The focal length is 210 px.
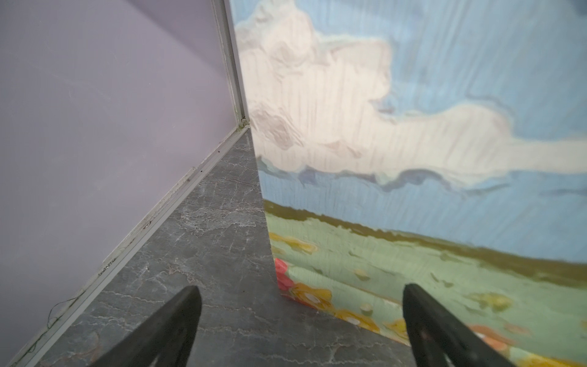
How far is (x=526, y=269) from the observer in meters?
0.076

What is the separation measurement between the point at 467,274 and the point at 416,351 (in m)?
0.037

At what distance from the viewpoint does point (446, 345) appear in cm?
6.6

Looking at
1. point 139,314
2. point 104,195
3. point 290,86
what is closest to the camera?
point 290,86

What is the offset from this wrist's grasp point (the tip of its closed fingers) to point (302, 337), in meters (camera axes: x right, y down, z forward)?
(0.005, 0.069, 0.075)

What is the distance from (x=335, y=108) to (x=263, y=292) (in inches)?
7.16

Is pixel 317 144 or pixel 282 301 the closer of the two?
pixel 317 144

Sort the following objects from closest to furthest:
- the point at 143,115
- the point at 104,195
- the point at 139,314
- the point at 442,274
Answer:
1. the point at 442,274
2. the point at 139,314
3. the point at 104,195
4. the point at 143,115

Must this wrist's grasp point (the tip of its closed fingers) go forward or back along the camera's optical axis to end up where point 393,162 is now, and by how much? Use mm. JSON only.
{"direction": "back", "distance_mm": 27}

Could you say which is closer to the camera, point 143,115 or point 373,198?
point 373,198

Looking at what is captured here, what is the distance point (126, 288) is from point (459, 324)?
0.260m

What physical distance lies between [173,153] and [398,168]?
35.8 centimetres

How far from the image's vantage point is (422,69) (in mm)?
50

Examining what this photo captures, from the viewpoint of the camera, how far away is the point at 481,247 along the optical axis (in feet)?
0.251

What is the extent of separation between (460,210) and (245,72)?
84 millimetres

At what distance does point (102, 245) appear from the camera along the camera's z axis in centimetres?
25.8

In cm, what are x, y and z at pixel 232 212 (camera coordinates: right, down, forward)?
(-8.2, 3.8, 26.1)

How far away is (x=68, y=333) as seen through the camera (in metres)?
0.174

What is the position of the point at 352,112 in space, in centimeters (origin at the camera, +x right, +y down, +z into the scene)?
(1.7, -1.9, 6.2)

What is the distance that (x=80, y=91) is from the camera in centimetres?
21.6

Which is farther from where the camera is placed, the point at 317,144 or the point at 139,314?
the point at 139,314

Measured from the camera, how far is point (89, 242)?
0.802 feet

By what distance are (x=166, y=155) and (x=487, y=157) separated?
374 millimetres

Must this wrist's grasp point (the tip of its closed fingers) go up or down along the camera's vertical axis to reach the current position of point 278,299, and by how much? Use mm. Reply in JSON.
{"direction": "down", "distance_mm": 51}

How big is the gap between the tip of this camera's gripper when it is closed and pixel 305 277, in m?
0.059

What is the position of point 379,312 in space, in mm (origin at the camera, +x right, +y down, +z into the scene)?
(57, 85, 143)

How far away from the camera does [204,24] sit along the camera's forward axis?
34.6 centimetres
